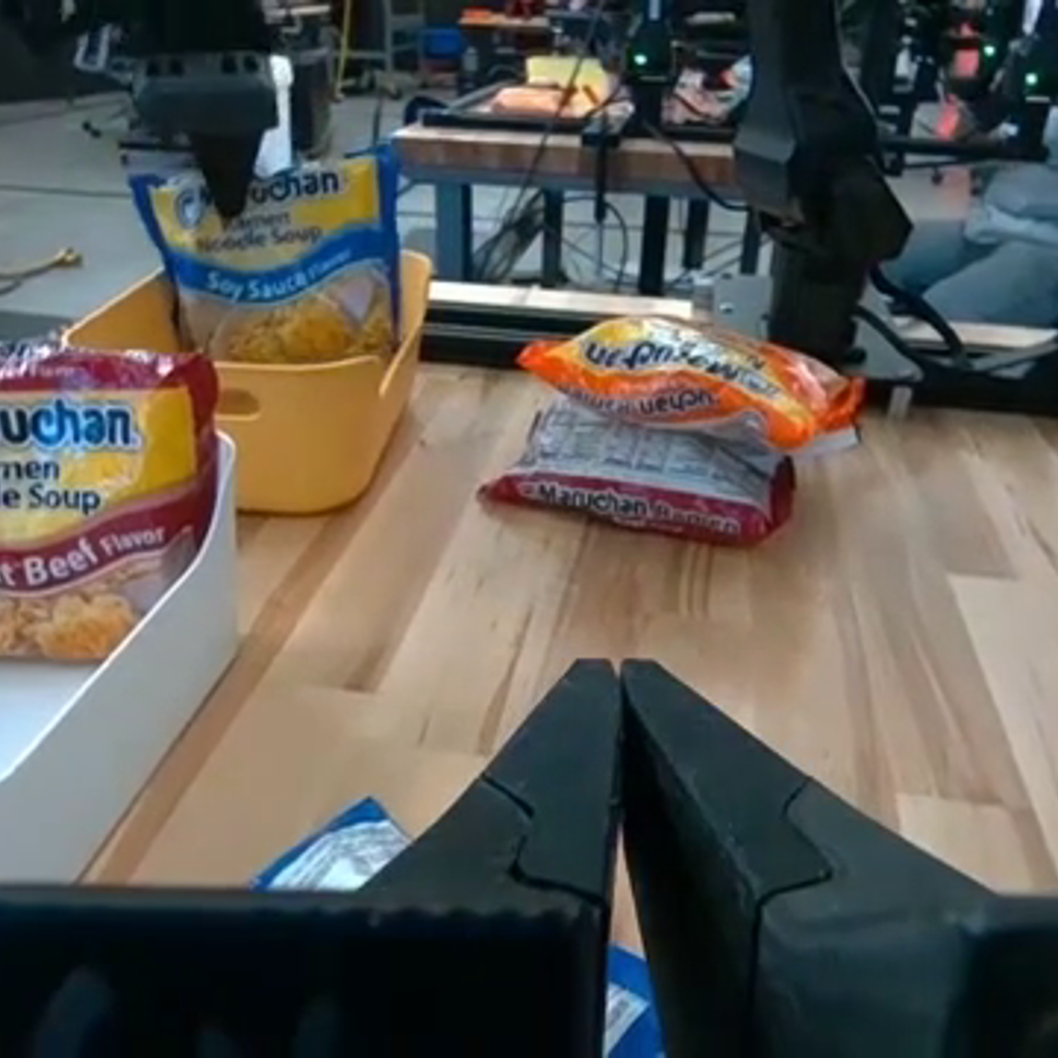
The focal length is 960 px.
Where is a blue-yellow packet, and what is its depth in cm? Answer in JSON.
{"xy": [280, 274], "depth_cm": 48.1}
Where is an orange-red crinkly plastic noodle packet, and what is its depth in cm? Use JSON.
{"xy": [659, 371], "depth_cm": 41.6}
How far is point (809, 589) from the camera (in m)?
0.41
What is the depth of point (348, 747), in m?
0.32
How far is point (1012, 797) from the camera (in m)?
0.31
